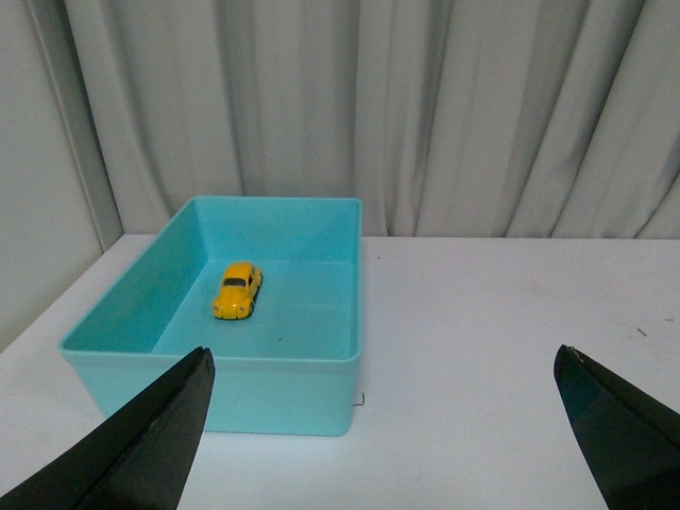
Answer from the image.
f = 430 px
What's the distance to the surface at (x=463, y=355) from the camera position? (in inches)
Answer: 18.4 inches.
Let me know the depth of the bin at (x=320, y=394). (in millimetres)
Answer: 333 millimetres.
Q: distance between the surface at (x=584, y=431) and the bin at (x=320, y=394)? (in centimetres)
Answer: 26.2 centimetres.
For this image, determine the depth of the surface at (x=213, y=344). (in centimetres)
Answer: 47.3 centimetres.
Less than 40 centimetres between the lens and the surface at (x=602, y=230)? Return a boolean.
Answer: False
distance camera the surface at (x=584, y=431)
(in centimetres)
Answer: 8.9 centimetres.
